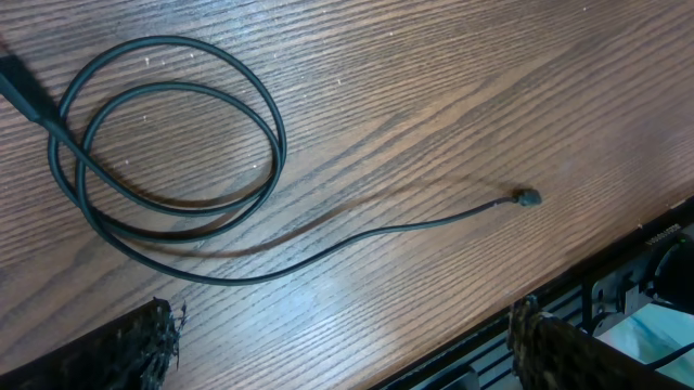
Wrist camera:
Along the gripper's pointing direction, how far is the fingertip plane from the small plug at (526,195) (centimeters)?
18.0 centimeters

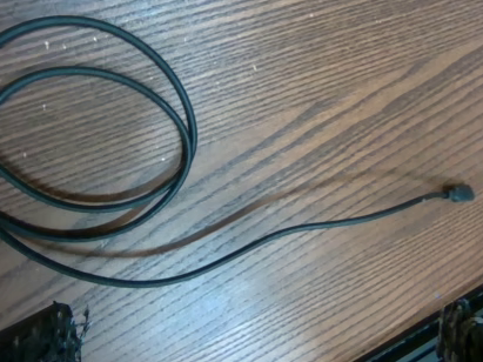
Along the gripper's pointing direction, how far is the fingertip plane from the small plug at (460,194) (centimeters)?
18.0 centimeters

